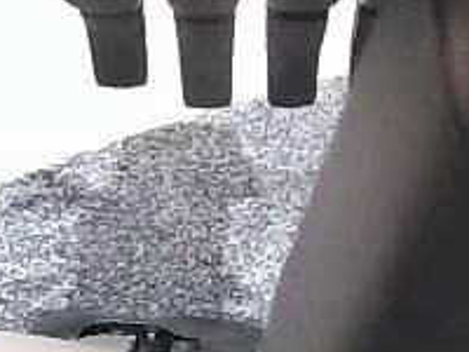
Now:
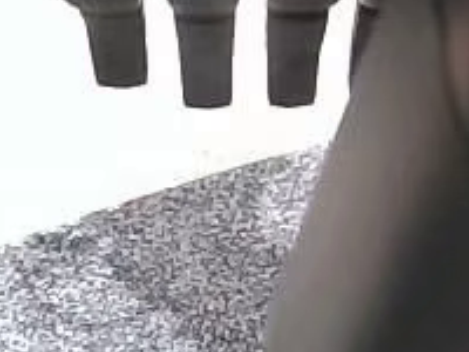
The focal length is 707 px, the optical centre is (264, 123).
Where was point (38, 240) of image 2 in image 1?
[31, 178]
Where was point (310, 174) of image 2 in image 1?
[281, 114]
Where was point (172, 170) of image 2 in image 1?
[155, 118]
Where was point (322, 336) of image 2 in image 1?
on the gripper
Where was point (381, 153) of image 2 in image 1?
on the gripper
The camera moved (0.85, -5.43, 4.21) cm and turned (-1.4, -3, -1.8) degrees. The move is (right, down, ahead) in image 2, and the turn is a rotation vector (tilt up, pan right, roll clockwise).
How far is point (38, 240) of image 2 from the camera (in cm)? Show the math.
Same point in image 1: (31, 178)
Lens distortion: small
With the camera's turn undone = (31, 178) rotated by (1.4, 3, 1.8) degrees = (70, 153)
Disparity in y = 153 - 240 = -87 px
Pixels from centre = 153 - 123 = 30 px
Depth = (focal length * move down - pixels from centre * move ahead) / disparity = (707 * (-5.43) - 30 * 4.21) / (-87) = (-3839.01 - 126.3) / (-87) = -3965.31 / (-87) = 45.6 cm
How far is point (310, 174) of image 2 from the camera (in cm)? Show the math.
Same point in image 1: (281, 114)
Lens distortion: small
With the camera's turn undone = (281, 114) rotated by (1.4, 3, 1.8) degrees = (319, 98)
Disparity in y = 98 - 174 = -76 px
Pixels from centre = 98 - 123 = -25 px
Depth = (focal length * move down - pixels from centre * move ahead) / disparity = (707 * (-5.43) - (-25) * 4.21) / (-76) = (-3839.01 - (-105.25)) / (-76) = -3733.76 / (-76) = 49.1 cm
